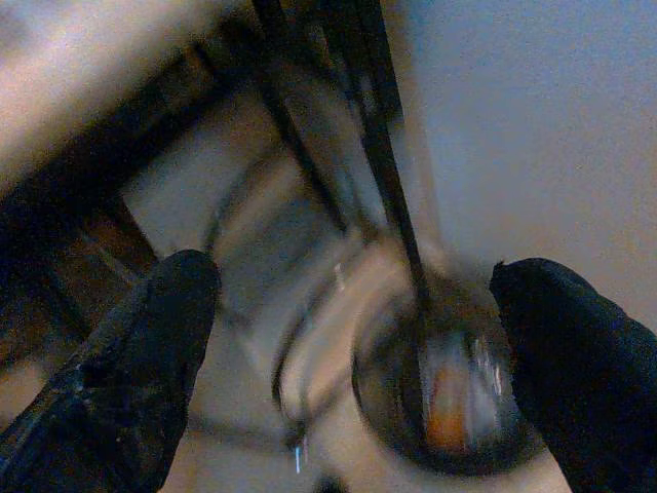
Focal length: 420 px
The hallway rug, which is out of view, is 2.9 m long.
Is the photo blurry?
Yes, it is.
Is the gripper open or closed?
The gripper is open.
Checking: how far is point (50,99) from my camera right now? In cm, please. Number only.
16.3
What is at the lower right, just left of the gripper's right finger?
It is a blurry, dark round shape with orange and whitish patches in it.
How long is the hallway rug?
2.9 m
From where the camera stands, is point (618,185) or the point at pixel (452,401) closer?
point (618,185)
